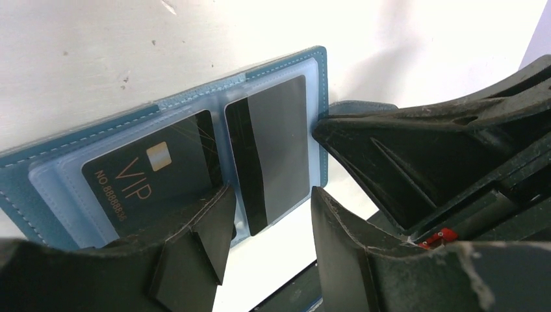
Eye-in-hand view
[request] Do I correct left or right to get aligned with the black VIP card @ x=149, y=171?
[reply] Left
